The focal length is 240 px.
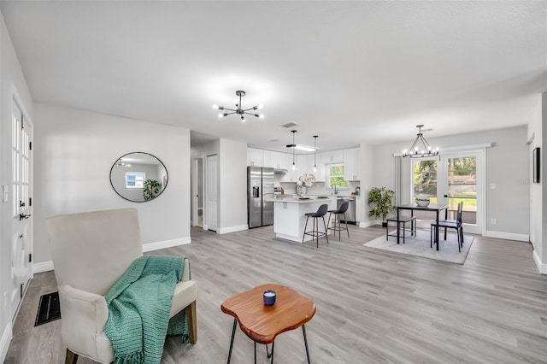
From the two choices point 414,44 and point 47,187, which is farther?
point 47,187

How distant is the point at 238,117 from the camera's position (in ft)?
14.3

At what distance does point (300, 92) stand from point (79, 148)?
12.0 feet

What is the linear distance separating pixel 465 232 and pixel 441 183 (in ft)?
4.39

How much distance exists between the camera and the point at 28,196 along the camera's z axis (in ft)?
10.7

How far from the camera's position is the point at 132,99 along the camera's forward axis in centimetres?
345

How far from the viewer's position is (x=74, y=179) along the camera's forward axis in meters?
3.84

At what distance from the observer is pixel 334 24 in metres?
1.88

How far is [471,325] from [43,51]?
4.69 metres

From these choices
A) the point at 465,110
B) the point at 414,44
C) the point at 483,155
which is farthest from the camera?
the point at 483,155

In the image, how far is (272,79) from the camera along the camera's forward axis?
2.81 meters

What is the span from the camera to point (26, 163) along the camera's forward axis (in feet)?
10.5

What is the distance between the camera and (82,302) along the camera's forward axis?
4.52ft

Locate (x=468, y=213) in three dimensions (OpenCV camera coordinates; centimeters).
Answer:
(487, 78, 594)

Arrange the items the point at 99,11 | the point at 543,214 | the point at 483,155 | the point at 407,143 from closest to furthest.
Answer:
the point at 99,11, the point at 543,214, the point at 483,155, the point at 407,143

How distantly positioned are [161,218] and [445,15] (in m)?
5.03

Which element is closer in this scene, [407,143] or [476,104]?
[476,104]

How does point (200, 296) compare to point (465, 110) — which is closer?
point (200, 296)

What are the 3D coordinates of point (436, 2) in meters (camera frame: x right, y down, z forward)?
(1.14, -1.26, 1.67)

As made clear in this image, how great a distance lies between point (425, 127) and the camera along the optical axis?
513cm

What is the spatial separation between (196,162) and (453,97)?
630cm

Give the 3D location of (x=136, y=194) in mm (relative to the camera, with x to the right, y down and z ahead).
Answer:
(-2569, 232, 4461)

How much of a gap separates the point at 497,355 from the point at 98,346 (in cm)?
270
